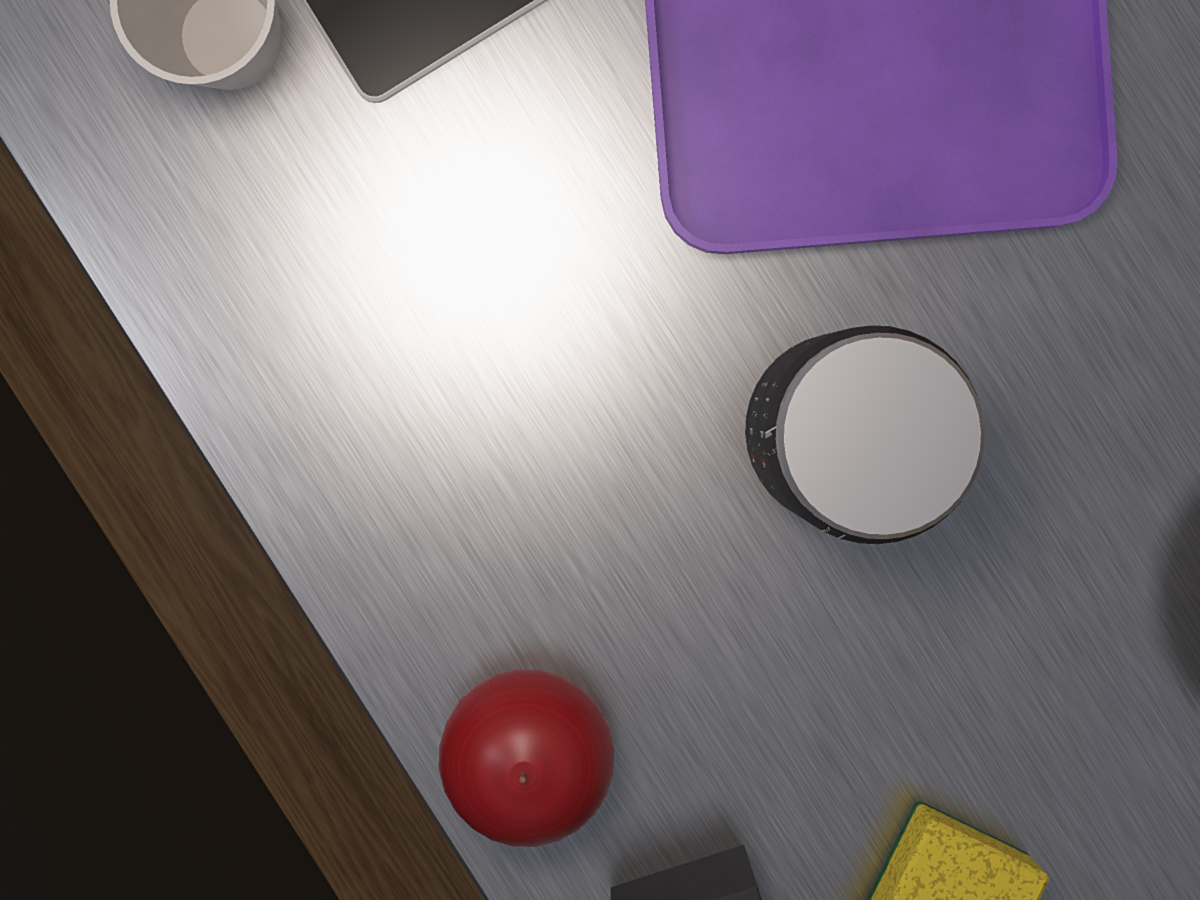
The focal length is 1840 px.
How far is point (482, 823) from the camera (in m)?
0.800
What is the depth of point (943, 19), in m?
0.847
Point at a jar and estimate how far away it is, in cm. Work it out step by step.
Pixel: (866, 433)
Edges: (806, 520), (927, 339)
Span in pixels = sqrt((927 - 806)**2 + (520 - 339)**2) = 218 px
Actual span ~ 8.8 cm
Depth = focal length * actual span / span in pixels = 1840 * 8.8 / 218 = 74.3 cm
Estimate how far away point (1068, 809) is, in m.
0.862
